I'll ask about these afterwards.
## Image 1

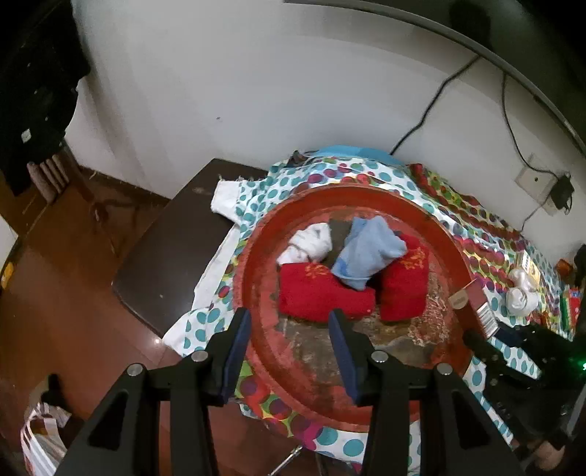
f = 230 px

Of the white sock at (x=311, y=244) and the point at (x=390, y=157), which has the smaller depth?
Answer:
The white sock at (x=311, y=244)
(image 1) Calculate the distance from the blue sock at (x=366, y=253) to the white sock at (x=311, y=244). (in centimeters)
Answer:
6.9 centimetres
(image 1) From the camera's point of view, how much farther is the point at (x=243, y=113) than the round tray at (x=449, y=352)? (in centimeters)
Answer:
25.4 centimetres
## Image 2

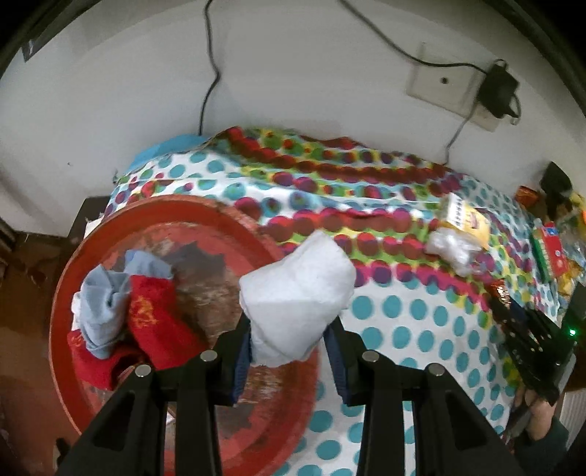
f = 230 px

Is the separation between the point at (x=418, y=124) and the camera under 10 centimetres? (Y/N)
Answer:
N
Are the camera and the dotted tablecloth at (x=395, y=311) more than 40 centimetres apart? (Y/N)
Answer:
N
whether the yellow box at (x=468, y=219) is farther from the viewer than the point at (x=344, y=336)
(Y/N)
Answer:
Y
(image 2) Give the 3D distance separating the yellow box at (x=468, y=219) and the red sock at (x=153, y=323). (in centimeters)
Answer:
36.3 centimetres
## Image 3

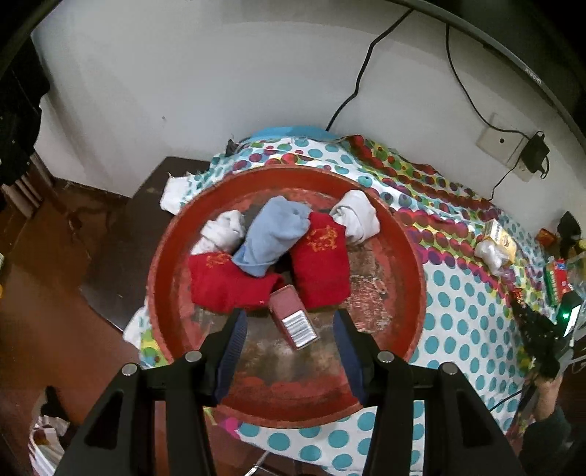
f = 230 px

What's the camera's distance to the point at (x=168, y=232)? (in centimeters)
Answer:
25.1 centimetres
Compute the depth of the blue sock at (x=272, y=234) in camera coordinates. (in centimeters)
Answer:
20.7 centimetres
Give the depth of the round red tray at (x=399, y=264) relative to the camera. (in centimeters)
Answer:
27.9 centimetres
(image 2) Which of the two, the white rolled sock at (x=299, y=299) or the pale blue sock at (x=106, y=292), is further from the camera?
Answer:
The pale blue sock
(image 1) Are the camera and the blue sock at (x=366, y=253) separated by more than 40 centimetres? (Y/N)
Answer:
N
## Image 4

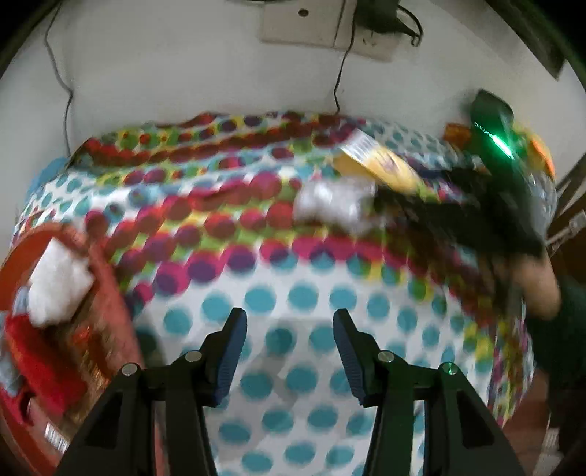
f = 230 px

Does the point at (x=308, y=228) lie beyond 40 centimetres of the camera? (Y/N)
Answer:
N
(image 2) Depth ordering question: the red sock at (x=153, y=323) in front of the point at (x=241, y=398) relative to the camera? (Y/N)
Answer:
Y
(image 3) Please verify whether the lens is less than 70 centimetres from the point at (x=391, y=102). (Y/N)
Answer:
Y
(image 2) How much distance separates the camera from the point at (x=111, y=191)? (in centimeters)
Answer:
44.4 centimetres
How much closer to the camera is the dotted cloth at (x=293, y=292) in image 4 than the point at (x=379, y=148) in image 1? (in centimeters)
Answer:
23.2 centimetres
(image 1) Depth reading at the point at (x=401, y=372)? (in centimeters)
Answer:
6.4 centimetres
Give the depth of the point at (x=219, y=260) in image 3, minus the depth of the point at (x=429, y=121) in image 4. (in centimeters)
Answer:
-7.0 centimetres
